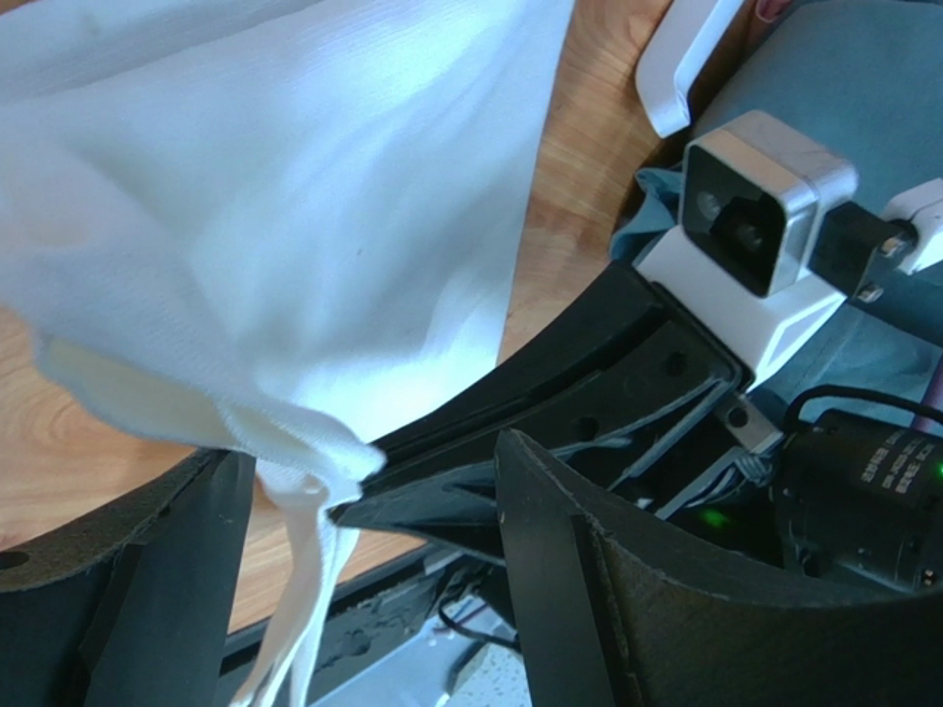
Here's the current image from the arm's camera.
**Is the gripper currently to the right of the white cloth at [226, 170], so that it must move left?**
yep

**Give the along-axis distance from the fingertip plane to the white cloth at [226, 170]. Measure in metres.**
0.070 m

